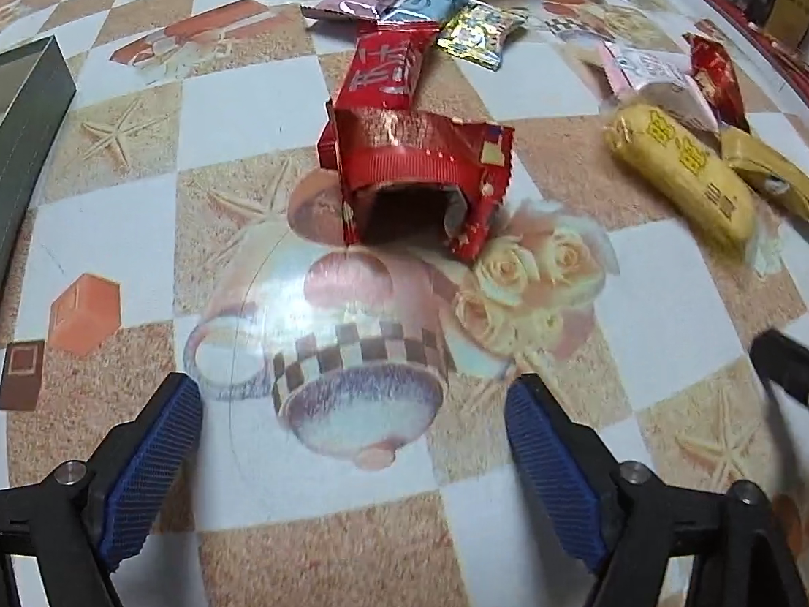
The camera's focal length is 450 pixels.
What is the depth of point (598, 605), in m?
0.04
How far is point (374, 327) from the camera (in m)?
0.13
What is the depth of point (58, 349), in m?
0.12
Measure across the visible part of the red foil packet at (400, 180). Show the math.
Real size ≈ 5.3 cm
Opposite edges: (338, 171), (504, 195)
Size in pixels = √((504 - 338)² + (195 - 171)²) = 168 px
